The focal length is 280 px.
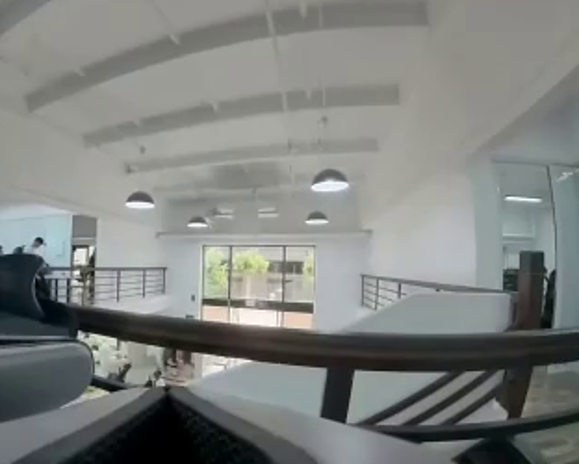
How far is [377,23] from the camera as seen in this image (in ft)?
8.856

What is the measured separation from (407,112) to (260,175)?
283.7 cm

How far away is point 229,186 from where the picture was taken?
5.567 metres

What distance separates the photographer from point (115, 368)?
4706 mm

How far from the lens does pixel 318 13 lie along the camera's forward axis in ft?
8.779

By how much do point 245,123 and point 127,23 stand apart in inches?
89.62

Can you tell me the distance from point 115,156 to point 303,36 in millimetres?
3825

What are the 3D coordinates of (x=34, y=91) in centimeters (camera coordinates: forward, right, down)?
(255.8, -325.1, -209.5)

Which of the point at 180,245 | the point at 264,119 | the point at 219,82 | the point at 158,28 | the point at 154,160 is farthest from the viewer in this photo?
the point at 180,245

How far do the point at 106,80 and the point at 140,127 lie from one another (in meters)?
1.261

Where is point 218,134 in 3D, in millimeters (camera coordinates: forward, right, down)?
(4462, -1084, -1620)

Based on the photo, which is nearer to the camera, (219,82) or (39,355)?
(39,355)

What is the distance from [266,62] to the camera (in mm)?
3223

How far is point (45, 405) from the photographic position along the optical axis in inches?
2.52

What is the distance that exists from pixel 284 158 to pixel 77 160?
3.646 metres

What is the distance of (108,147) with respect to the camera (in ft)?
13.545

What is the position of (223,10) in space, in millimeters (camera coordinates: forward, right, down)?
(2455, -463, -2251)

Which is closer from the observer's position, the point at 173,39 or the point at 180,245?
the point at 173,39

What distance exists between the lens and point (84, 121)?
3.471 m

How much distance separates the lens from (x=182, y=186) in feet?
17.749

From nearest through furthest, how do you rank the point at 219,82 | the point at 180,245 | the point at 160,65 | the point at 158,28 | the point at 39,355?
the point at 39,355 < the point at 158,28 < the point at 160,65 < the point at 219,82 < the point at 180,245

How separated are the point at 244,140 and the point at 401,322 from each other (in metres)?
3.834

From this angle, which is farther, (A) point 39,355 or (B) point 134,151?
(B) point 134,151
